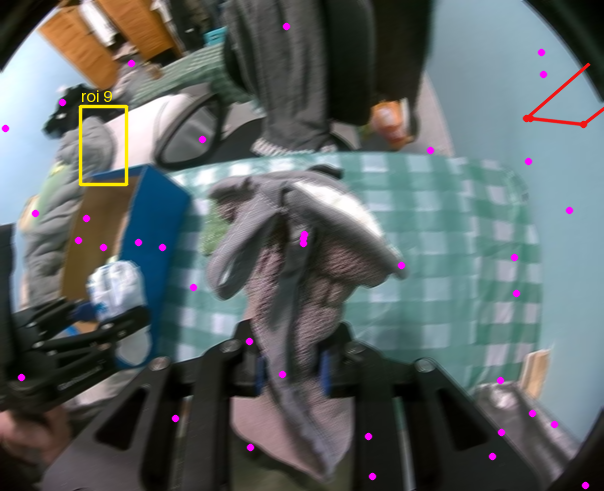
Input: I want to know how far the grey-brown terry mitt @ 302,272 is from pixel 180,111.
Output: Approximately 127.4 centimetres.
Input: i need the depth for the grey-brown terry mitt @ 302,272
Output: Approximately 8.3 centimetres.
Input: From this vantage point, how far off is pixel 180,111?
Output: Approximately 97.0 centimetres.
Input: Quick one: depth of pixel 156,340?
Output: Approximately 31.5 centimetres.
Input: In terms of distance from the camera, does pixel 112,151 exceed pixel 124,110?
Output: No.
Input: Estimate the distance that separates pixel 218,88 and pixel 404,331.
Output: Approximately 167.7 centimetres.
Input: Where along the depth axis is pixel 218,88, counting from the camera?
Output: Approximately 127.2 centimetres.
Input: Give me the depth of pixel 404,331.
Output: Approximately 24.5 centimetres.
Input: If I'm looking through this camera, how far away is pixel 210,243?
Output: Approximately 32.6 centimetres.
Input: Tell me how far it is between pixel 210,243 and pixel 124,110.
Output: Approximately 212.4 centimetres.
